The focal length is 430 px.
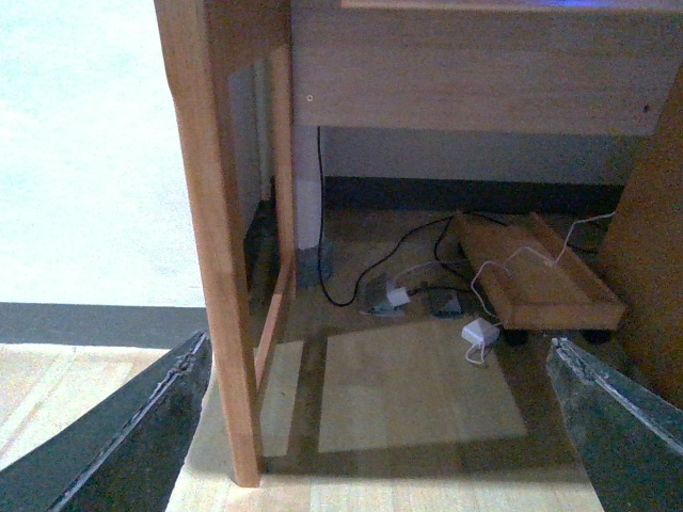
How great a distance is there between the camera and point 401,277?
1077 mm

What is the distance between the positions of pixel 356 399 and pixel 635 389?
0.72m

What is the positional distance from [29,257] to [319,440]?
1.986 ft

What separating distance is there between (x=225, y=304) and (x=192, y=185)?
0.436 ft

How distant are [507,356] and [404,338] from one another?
0.21m

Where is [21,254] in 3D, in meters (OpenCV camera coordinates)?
(-0.568, -0.014, 0.750)

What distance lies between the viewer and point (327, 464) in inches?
26.05

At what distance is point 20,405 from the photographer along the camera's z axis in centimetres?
75.3

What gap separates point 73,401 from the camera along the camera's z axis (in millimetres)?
765

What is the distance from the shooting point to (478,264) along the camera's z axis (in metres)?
0.98

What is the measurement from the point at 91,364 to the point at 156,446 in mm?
917

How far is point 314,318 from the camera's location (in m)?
0.95

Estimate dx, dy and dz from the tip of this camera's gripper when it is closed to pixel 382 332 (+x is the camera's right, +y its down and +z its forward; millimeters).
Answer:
(81, 131, 822)

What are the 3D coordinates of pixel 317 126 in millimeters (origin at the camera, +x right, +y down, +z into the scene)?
(-45, -258, 809)

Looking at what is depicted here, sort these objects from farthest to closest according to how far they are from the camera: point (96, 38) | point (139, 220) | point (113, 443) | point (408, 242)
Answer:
point (408, 242) → point (139, 220) → point (96, 38) → point (113, 443)

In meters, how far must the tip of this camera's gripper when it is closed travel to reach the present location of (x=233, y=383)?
0.45

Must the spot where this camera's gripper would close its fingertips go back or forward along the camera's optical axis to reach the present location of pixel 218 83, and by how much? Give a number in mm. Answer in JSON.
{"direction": "forward", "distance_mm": 244}

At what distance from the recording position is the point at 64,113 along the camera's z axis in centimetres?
62.2

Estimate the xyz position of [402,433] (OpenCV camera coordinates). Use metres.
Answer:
(0.104, 0.288, 0.712)

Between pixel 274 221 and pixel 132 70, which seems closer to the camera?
pixel 132 70

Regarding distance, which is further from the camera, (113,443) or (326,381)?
(326,381)

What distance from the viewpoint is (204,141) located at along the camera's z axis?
356 mm

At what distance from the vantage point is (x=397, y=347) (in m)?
0.88

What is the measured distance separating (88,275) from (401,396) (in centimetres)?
61.6

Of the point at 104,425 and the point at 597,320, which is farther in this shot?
the point at 597,320

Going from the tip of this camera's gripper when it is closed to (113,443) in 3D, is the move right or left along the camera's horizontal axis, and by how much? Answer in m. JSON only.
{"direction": "left", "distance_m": 0.045}

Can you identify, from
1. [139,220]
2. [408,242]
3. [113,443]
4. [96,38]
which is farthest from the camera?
[408,242]
